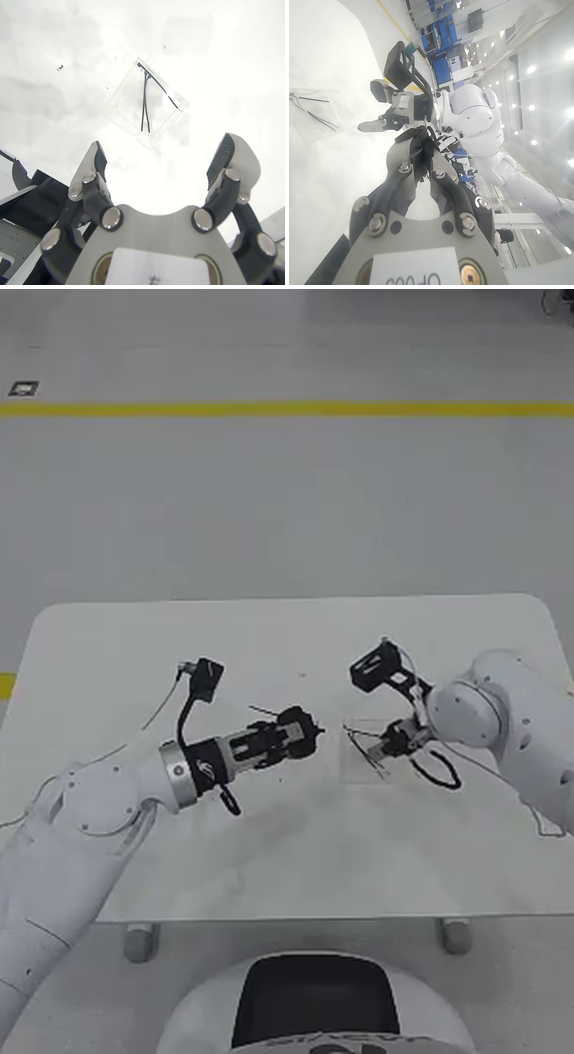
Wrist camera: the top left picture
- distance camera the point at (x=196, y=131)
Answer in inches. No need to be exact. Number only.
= 8
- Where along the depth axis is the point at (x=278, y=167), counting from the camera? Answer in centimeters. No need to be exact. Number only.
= 21
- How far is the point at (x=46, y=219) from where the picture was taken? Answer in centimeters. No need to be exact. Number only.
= 61
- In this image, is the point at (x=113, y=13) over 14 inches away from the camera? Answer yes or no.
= no
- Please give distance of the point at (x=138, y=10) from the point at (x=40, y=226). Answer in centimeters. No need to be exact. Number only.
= 80
